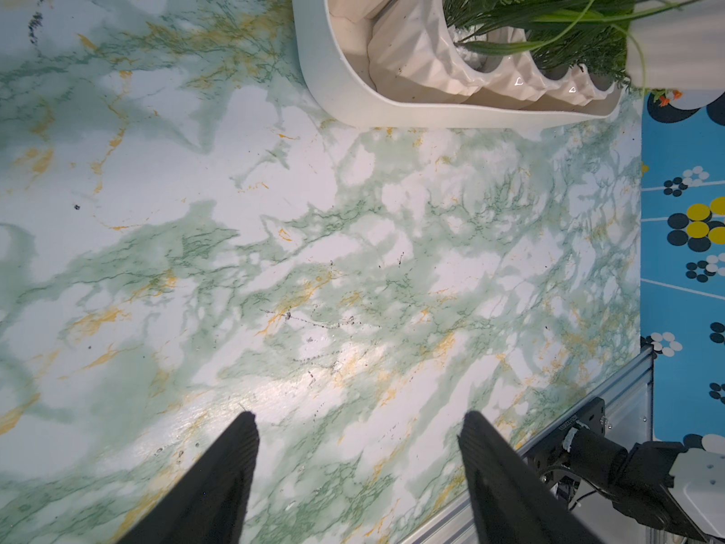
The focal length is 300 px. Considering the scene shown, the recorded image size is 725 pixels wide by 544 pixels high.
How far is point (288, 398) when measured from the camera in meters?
0.26

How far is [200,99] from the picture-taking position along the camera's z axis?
19.9cm

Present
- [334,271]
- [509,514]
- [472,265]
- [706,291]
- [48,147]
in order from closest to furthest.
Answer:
[509,514], [48,147], [334,271], [472,265], [706,291]

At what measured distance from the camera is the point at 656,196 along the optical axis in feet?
1.96

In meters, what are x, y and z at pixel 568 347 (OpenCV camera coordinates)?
(0.320, 0.109, 0.491)

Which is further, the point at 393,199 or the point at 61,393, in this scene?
the point at 393,199

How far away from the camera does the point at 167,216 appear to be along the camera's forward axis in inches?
7.80

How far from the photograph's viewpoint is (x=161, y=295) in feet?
0.66

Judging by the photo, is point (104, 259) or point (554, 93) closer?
point (104, 259)

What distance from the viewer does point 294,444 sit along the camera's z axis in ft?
0.88

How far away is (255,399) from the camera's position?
0.24m

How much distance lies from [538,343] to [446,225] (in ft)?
0.80

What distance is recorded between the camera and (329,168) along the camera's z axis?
25.5 cm

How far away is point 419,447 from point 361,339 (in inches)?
5.79

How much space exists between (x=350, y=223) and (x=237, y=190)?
0.324 ft

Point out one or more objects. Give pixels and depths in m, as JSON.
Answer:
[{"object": "box", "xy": [342, 94], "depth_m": 0.197}]

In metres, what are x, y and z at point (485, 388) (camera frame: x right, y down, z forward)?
(0.153, 0.136, 0.394)

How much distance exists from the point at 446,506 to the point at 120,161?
1.501 ft
